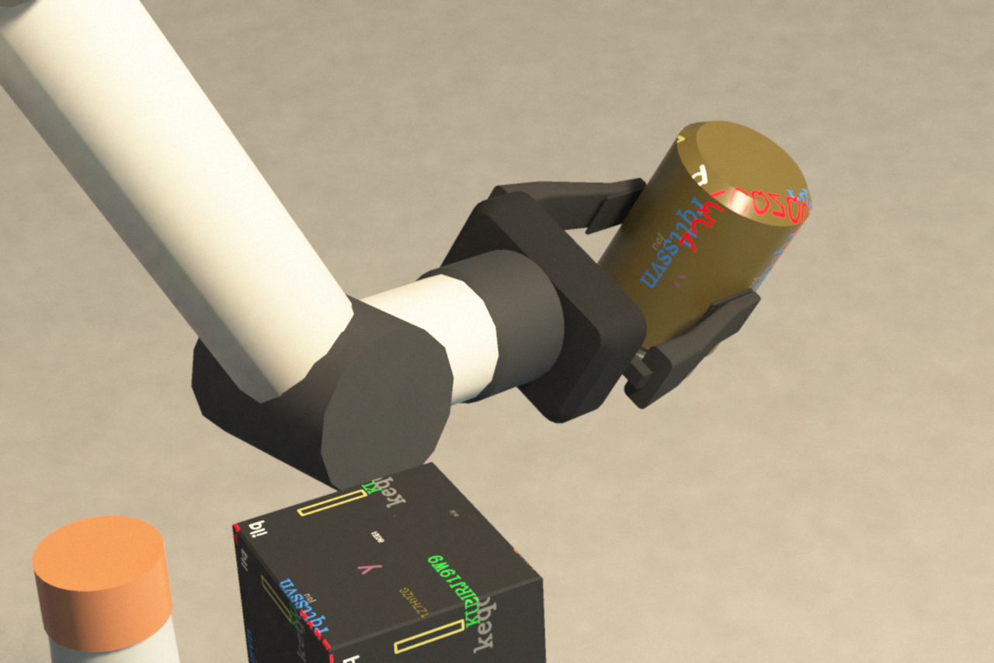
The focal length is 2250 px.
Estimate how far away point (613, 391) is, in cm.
234.2
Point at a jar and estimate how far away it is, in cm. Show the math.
Location: (706, 226)
Endpoints: (636, 201), (758, 286)
Span in the image = √((758 − 636)² + (286 − 201)²) = 149 px
True span ≈ 6.4 cm
Distance from the camera = focal length × true span / span in the image = 2250 × 6.4 / 149 = 96.6 cm
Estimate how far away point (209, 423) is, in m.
2.321
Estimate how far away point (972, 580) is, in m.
2.030
